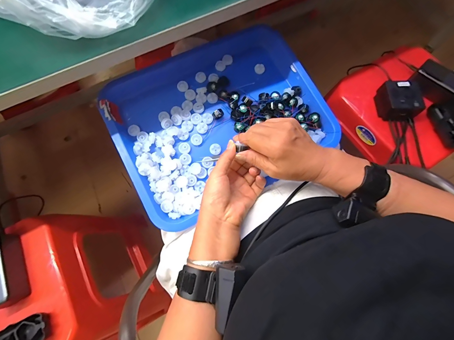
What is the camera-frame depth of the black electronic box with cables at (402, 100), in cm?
50.6
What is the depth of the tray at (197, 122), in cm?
43.0
